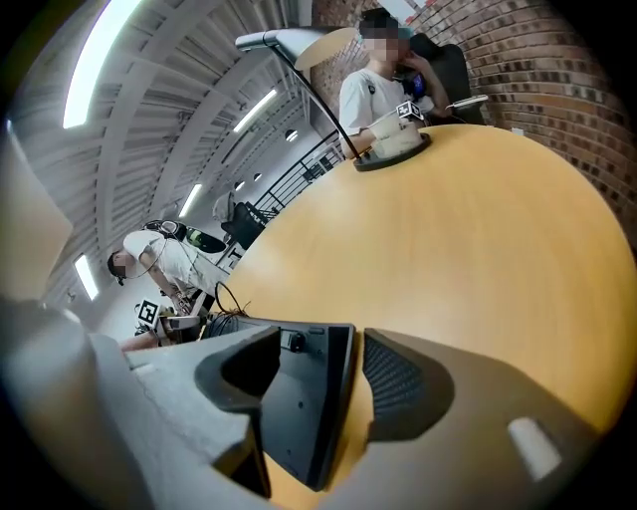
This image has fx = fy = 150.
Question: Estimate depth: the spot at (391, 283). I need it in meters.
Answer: Around 0.122 meters.

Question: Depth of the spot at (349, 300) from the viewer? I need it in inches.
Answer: The spot at (349, 300) sits about 5.5 inches away.

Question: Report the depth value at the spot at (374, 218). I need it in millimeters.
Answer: I'd estimate 197 millimeters.

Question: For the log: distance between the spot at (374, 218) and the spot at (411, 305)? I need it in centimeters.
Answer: I'd say 13.2 centimeters.

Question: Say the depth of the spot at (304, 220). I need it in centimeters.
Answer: Looks like 40.3 centimeters.

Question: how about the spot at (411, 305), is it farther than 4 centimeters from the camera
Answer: yes

